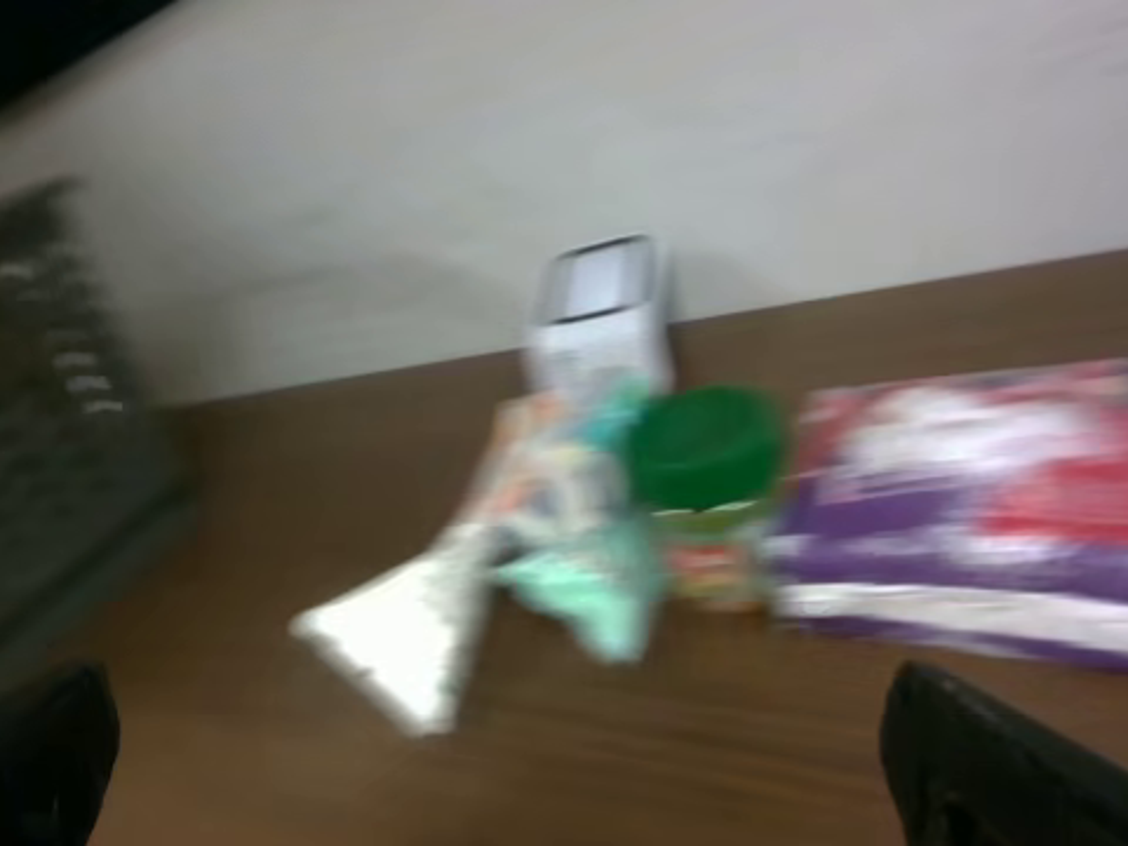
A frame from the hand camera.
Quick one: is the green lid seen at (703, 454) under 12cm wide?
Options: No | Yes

Yes

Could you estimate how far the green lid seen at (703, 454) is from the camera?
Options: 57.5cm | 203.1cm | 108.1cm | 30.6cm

30.6cm

